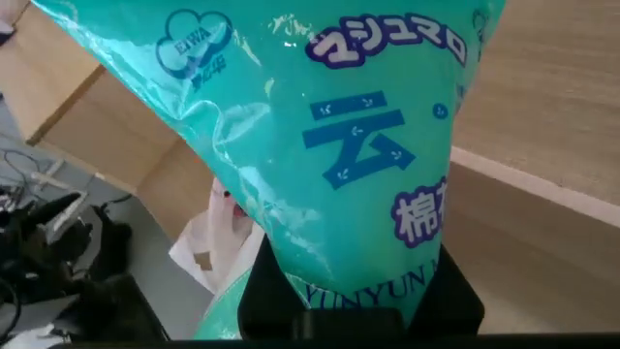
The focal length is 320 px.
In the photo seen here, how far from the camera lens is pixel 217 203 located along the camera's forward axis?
589 mm

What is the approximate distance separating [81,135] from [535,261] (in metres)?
0.868

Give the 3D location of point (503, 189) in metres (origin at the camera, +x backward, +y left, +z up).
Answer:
(-0.465, -0.282, -0.022)

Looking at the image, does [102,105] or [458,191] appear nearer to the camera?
[458,191]

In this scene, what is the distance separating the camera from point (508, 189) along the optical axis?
46.2 cm

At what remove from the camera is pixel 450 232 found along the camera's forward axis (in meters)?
0.469

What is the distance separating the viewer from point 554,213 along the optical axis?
427 mm

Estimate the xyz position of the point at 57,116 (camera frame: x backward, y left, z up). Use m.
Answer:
(-0.641, 0.527, 0.119)

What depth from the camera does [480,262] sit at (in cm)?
43.4

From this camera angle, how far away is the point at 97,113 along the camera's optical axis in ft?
2.243

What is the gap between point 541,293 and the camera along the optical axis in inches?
15.40

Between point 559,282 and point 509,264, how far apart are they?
55 millimetres

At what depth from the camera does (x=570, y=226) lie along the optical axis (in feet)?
1.356

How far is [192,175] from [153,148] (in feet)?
0.433

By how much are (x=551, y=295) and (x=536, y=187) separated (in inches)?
5.72

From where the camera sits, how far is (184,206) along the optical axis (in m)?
0.735

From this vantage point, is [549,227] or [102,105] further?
[102,105]

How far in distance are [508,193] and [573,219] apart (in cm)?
8.0

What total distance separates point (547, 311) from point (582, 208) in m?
0.144

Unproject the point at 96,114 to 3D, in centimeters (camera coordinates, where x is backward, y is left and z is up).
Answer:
(-68.3, 47.5, 13.1)
